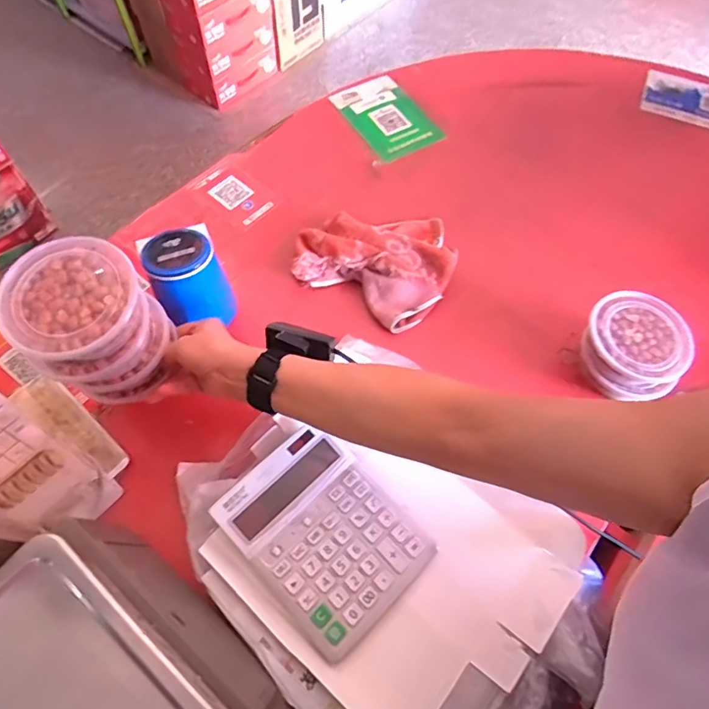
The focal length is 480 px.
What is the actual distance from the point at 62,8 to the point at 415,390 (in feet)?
8.793

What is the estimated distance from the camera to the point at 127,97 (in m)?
2.032

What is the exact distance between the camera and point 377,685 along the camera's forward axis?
0.443 metres

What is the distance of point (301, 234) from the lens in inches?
25.58

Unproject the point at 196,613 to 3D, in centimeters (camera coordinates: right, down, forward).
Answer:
(-13.9, 22.8, 42.6)

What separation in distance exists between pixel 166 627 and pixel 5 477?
8.23 inches

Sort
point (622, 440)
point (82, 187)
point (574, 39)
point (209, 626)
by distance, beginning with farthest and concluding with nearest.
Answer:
point (574, 39)
point (82, 187)
point (209, 626)
point (622, 440)

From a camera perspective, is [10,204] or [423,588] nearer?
[423,588]

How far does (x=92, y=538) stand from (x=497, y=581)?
1.225ft

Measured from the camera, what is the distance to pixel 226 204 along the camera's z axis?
70.6 cm

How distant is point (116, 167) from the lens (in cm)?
182.2

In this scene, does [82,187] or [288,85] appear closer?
[82,187]

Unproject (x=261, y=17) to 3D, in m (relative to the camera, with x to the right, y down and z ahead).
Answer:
(-0.346, -1.251, 1.796)

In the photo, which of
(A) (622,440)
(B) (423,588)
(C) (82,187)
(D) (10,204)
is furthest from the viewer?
(C) (82,187)

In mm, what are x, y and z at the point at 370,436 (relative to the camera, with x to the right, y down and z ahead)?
(14, 70, 413)

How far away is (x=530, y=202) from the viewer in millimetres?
855

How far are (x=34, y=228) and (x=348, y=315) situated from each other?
1.444 metres

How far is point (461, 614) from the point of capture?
476 millimetres

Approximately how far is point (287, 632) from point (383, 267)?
0.419 m

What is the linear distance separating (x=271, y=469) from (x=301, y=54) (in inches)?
80.71

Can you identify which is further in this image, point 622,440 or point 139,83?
point 139,83

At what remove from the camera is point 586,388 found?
23.79 inches

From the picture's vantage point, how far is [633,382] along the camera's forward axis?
55.4 centimetres
